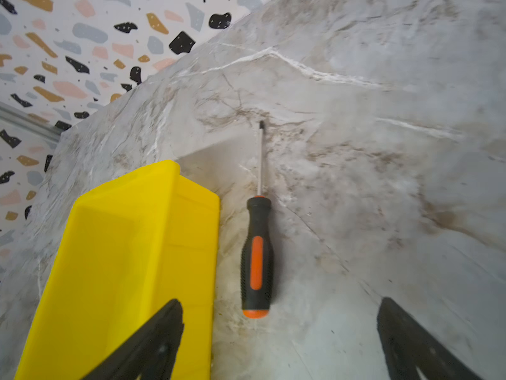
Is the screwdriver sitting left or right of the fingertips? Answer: I'm going with left.
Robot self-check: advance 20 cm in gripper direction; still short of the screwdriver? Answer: no
